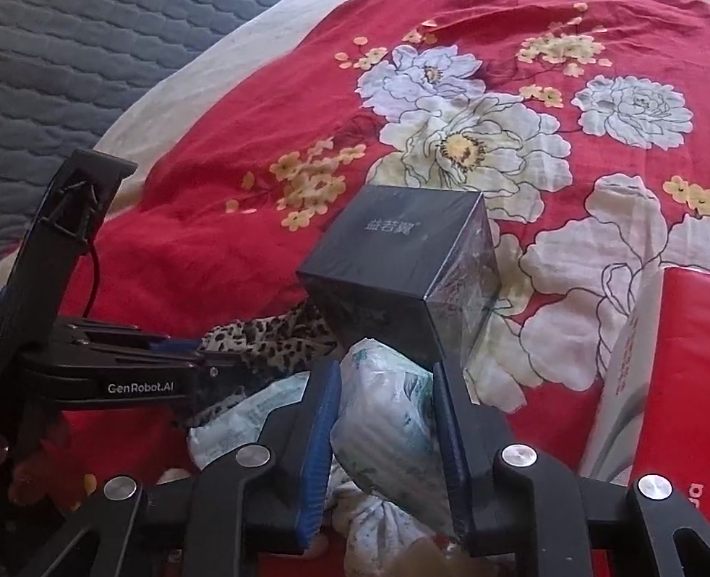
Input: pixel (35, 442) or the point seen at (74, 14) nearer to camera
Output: Pixel (35, 442).
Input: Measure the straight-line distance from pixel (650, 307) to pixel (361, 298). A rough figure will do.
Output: 0.12 m.
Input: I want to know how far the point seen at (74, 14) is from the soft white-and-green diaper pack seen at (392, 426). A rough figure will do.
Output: 0.76 m.
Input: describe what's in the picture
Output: Black gripper jaws with blue pads hold a soft white bundle with green markings over a red floral cloth, with a dark box, a red and white box and another gripper nearby.
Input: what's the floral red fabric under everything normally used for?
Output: covering a bed
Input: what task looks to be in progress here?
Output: A gripper is picking up or moving a soft white bundle among items on a floral cloth.
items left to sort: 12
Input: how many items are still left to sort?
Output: There are 12 items left to sort.
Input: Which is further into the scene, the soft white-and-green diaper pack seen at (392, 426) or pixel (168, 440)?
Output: Pixel (168, 440).
